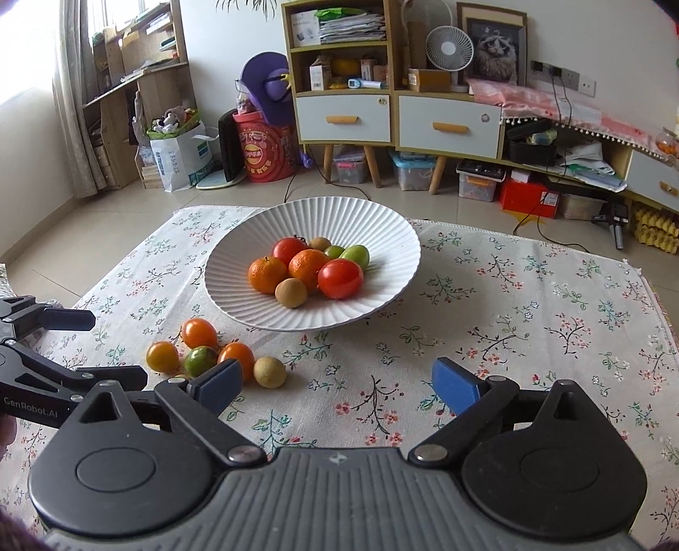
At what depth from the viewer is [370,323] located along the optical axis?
27.3cm

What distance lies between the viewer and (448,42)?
0.807m

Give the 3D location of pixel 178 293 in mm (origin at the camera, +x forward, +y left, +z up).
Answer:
(331, 181, -6)

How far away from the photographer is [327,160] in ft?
3.988

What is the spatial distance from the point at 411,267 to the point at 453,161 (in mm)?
1012

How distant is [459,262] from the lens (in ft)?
1.079

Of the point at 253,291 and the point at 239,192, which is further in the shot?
the point at 239,192

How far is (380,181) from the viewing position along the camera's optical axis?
4.009 ft

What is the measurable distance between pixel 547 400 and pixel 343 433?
160mm

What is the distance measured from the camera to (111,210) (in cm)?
147.4

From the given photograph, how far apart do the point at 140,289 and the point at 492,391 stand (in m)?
0.396

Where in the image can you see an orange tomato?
(200, 333)

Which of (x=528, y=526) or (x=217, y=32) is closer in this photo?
(x=528, y=526)

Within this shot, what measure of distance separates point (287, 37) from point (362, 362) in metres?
1.176

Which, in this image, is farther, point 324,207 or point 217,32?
point 217,32

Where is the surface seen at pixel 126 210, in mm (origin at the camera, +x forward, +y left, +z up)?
(1425, 1156, 426)

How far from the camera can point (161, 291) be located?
1.111 feet

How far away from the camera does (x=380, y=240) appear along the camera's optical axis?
32.0 centimetres

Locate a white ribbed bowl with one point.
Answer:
(382,237)
